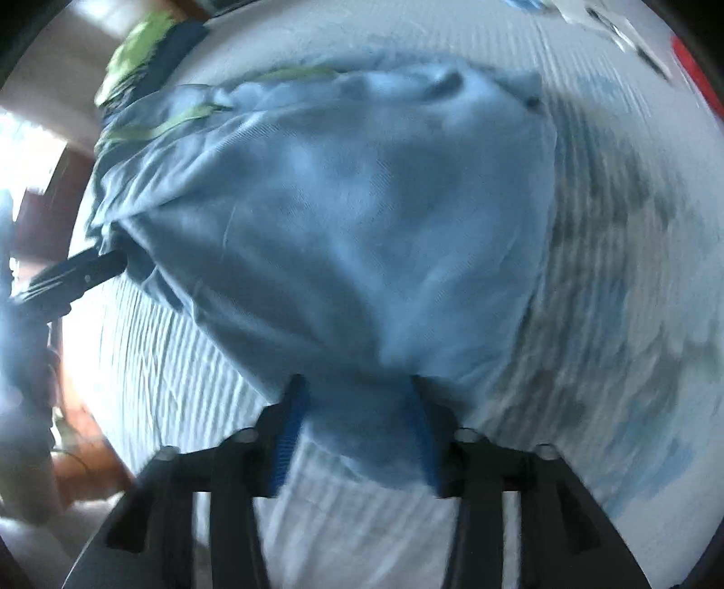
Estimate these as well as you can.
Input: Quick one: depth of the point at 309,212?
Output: 12.6 cm.
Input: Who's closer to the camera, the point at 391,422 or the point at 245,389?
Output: The point at 391,422.
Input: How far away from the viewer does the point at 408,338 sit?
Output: 11.6 cm.
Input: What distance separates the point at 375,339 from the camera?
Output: 12.2 cm.
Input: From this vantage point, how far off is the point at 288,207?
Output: 12.9 cm.
